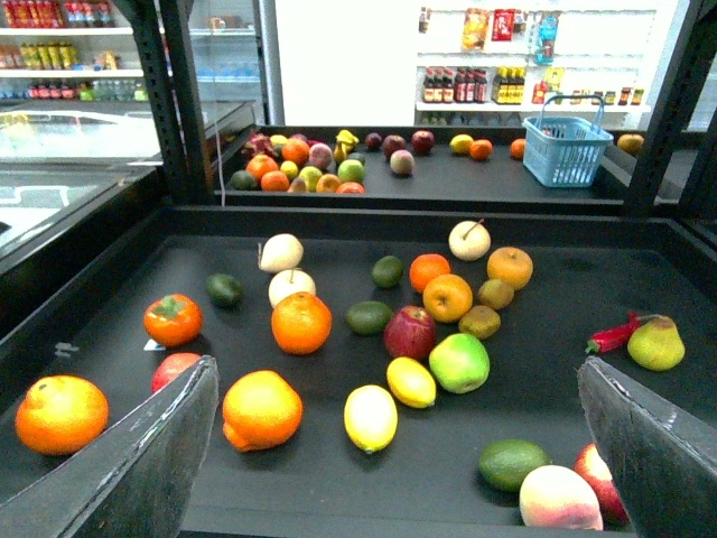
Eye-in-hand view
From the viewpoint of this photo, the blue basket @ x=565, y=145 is 1362 mm away.
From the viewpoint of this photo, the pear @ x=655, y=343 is 666 mm away.
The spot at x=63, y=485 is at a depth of 63 mm.
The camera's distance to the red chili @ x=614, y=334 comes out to 725 mm.
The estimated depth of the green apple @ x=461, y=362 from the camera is 618 mm.
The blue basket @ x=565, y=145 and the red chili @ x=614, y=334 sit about 836 mm from each other.
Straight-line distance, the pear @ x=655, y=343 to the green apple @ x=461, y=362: 310 mm.
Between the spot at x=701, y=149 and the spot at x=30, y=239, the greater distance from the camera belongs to the spot at x=701, y=149.
